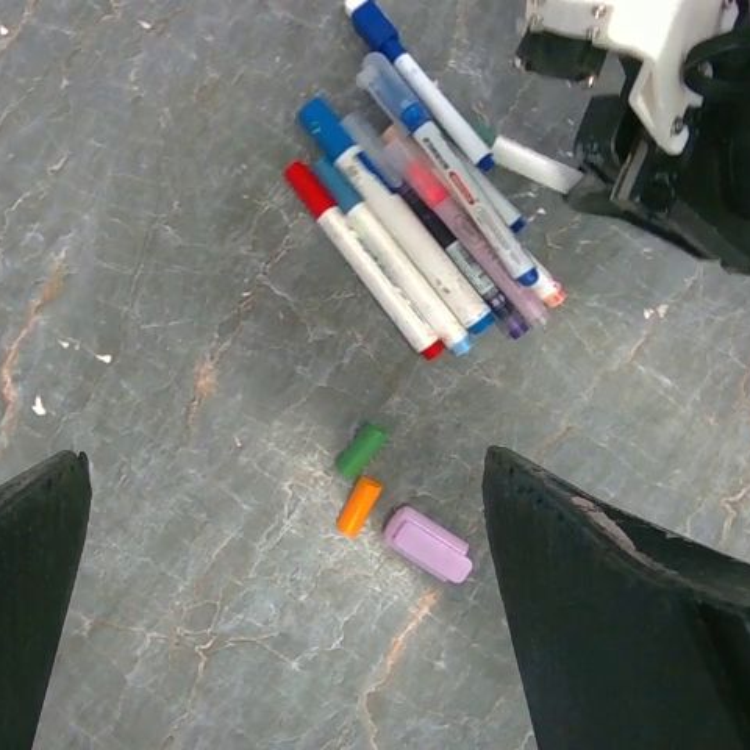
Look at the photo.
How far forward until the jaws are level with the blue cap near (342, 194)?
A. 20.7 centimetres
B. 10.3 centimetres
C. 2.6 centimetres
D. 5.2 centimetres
A.
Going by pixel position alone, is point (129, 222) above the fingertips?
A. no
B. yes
B.
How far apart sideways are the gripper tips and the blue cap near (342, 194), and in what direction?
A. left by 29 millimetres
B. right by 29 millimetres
B.
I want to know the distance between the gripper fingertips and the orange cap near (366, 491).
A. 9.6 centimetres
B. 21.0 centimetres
B.
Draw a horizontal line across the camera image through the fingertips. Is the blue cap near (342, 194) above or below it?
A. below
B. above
B.
